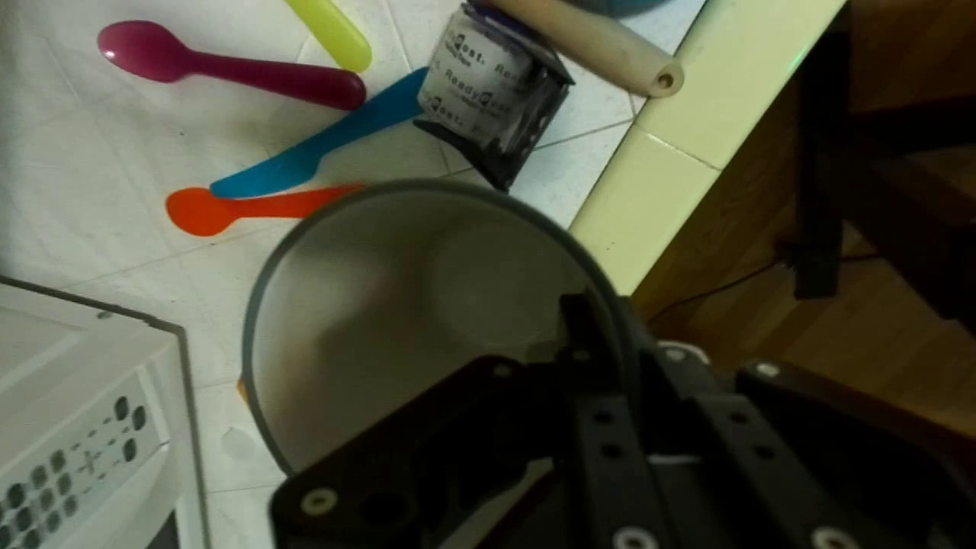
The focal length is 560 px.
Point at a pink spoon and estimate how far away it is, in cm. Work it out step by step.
Location: (140, 46)
Edges: (97, 37), (361, 103)
Span in the image = sqrt((361 - 97)**2 + (103 - 37)**2) = 272 px
Actual span ~ 15.3 cm
Distance from the camera = focal length * actual span / span in the image = 560 * 15.3 / 272 = 31.5 cm
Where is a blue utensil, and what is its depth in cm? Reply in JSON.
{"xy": [286, 170], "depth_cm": 34.5}
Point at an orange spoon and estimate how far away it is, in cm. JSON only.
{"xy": [201, 212], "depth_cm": 37.1}
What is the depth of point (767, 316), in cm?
124.8
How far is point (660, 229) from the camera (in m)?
0.31
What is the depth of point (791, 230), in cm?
115.2
